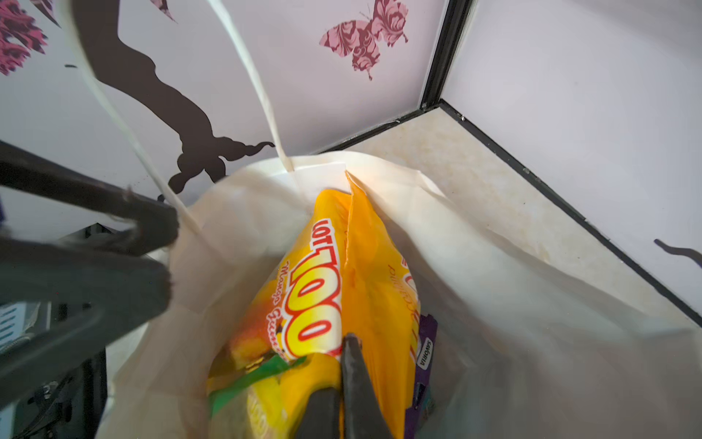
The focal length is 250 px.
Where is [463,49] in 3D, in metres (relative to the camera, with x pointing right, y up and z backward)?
(0.257, 0.309, -0.511)

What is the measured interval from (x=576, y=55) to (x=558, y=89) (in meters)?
0.046

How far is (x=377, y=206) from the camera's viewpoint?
0.158 m

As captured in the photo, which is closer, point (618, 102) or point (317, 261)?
point (317, 261)

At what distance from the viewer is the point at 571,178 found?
1.413 feet

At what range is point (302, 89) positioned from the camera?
1.467 ft

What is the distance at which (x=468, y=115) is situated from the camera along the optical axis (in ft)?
1.831

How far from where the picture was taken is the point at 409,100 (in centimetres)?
60.7

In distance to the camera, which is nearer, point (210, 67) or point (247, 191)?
point (247, 191)

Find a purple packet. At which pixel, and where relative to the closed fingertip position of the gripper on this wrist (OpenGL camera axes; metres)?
(425, 353), offset (0.068, -0.057, -0.099)

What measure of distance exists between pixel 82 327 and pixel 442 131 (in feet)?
1.892

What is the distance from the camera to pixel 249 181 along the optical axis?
0.481ft

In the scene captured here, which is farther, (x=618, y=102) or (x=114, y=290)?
(x=618, y=102)

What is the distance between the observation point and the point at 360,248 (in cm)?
12.3

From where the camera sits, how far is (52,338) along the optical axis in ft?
0.209

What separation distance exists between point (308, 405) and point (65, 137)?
0.464m

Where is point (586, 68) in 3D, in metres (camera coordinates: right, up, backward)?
(0.365, 0.194, -0.363)

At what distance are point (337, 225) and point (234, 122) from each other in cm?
38.3
